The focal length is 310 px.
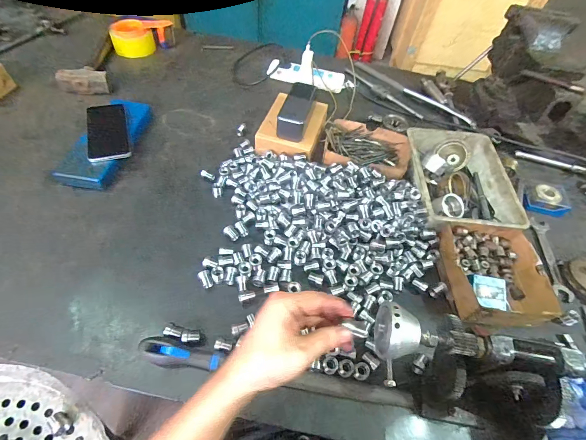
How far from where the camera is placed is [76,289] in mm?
460

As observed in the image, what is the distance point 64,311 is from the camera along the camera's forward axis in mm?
439

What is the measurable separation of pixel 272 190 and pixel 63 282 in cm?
36.8

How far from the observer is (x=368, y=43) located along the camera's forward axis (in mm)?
2259

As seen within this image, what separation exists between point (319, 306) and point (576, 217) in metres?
0.671

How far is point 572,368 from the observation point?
29.1 centimetres

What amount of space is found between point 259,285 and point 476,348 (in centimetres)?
29.0

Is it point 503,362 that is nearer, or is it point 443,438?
point 503,362

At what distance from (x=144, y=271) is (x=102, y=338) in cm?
11.0

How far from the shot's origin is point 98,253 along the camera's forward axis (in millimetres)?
502

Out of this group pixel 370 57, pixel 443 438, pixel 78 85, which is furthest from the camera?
pixel 370 57

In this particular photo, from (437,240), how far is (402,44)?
1894 mm

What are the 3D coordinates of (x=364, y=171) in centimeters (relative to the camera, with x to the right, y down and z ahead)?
(13.7, -9.2, 60.7)

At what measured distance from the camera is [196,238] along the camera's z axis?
0.541m

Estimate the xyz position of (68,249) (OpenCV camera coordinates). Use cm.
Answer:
(-37.6, 5.0, 50.5)

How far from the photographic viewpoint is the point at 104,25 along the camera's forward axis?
0.979 meters

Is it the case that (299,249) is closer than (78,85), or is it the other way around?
(299,249)

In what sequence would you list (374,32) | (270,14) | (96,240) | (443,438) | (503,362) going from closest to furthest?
(503,362), (443,438), (96,240), (270,14), (374,32)

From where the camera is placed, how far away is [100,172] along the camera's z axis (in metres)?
0.577

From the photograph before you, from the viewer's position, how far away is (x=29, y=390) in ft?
1.351

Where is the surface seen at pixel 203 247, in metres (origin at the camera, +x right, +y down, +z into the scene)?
(-0.158, 0.048, 0.535)

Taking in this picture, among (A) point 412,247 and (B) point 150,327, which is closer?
(B) point 150,327

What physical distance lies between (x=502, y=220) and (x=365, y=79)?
1.793ft
